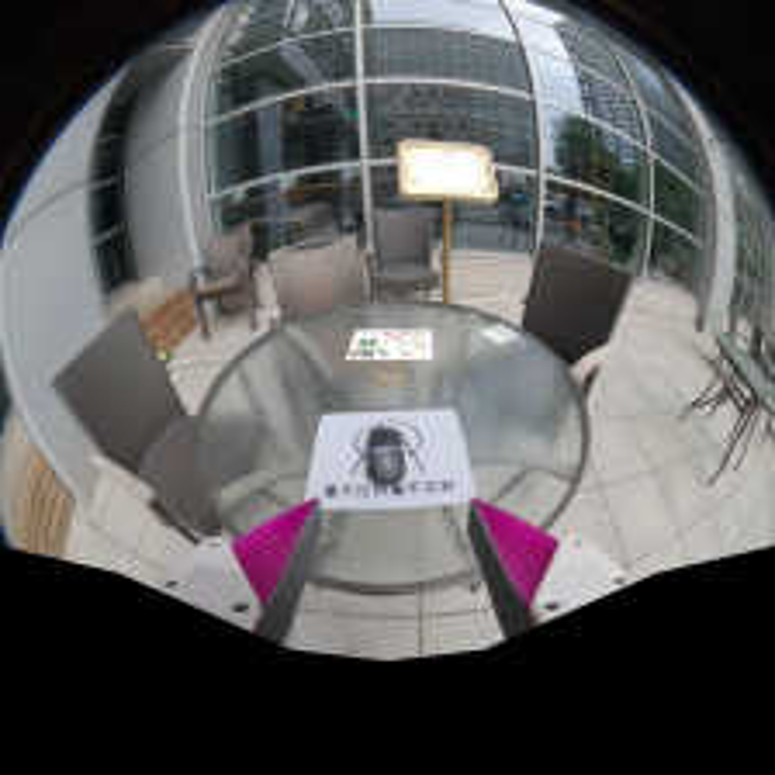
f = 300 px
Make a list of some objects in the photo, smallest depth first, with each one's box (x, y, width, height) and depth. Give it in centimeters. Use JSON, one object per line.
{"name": "black computer mouse", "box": [367, 426, 38, 62], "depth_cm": 47.1}
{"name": "white mouse pad", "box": [304, 408, 170, 101], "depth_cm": 49.0}
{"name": "dark metal outdoor table", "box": [201, 301, 387, 294], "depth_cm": 55.2}
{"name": "printed paper card", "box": [346, 329, 86, 31], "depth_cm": 81.0}
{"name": "gold sign stand", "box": [398, 138, 100, 166], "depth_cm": 105.8}
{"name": "brown wicker chair", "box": [522, 242, 111, 152], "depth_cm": 115.4}
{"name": "brown wicker chair", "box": [270, 235, 100, 87], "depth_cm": 154.7}
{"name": "wooden bench", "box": [138, 287, 59, 66], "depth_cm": 251.7}
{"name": "brown wicker chair", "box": [370, 208, 69, 90], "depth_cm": 261.2}
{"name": "brown wicker chair", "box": [190, 225, 69, 114], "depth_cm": 269.0}

